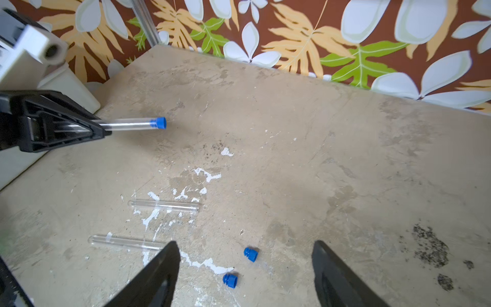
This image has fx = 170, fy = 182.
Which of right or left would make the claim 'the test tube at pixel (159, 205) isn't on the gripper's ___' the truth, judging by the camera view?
right
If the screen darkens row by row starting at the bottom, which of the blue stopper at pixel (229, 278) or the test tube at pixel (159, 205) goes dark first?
the blue stopper
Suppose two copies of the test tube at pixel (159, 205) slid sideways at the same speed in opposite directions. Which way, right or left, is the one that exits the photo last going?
right
